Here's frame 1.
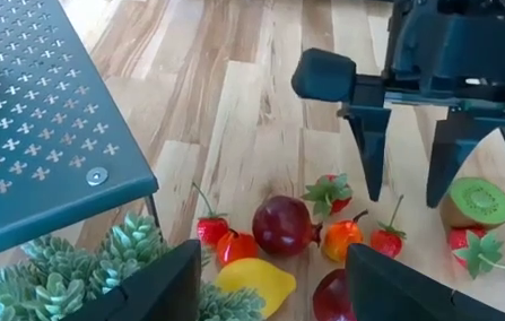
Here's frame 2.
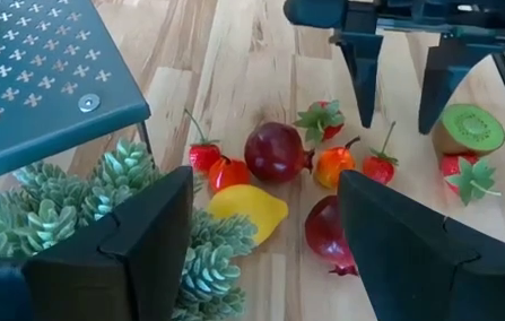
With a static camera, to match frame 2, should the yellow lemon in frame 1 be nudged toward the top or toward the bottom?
toward the top
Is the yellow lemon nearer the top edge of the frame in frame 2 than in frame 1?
yes
